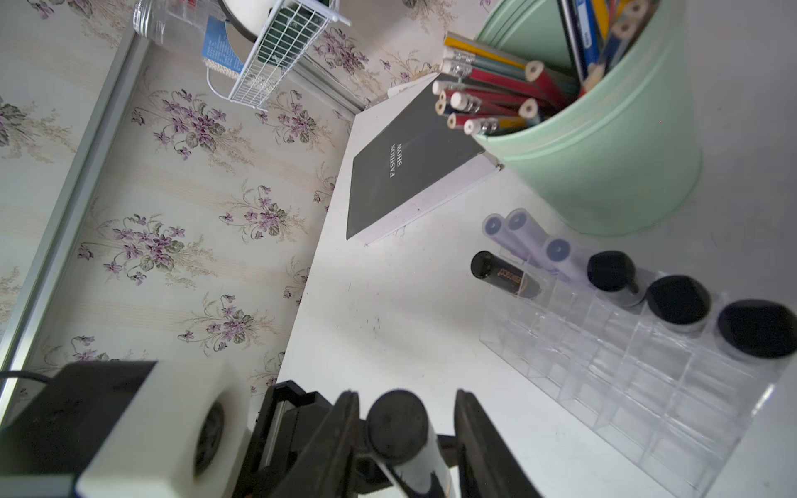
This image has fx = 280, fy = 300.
<question>Describe the mint-green cup's position with the gripper's fingertips as the reference point: three values x, y, z in m, camera axes x right, y up, z backward.</question>
<answer>(0.109, 0.094, -0.052)</answer>
<question>What move, in m along the camera axes (x right, y up, z backward), would bring the gripper's fingertips exactly to the grey book?</question>
<answer>(0.027, 0.157, -0.278)</answer>
